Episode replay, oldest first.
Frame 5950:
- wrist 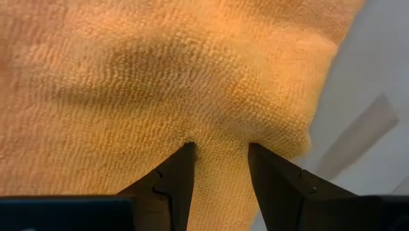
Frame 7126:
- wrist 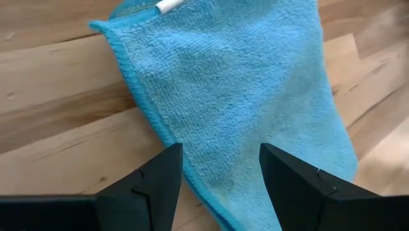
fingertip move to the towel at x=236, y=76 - Right: 0.01 metres; up: 0.03 metres; forward: 0.04 metres
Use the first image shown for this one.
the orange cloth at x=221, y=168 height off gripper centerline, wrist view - Down: 0.01 metres
